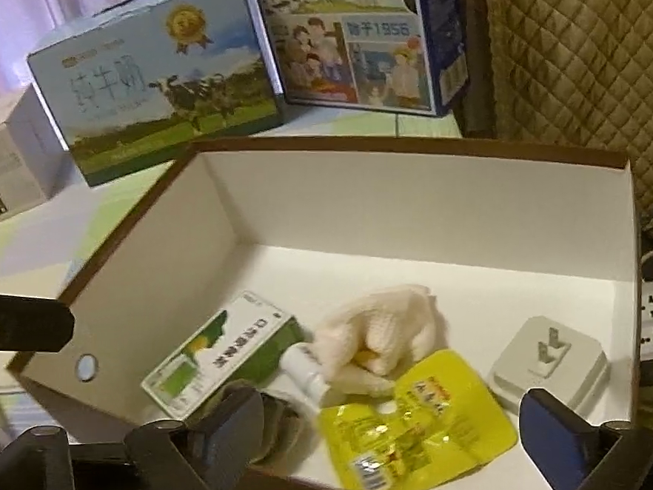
Input: Suppose the robot picks up the yellow pouch, then the white charger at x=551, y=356. Which way does its hand move between the picks, right or left?
Output: right
Input: To put the white charger dead centre, is aiming the camera a bit more to the right the correct fix?
Output: yes
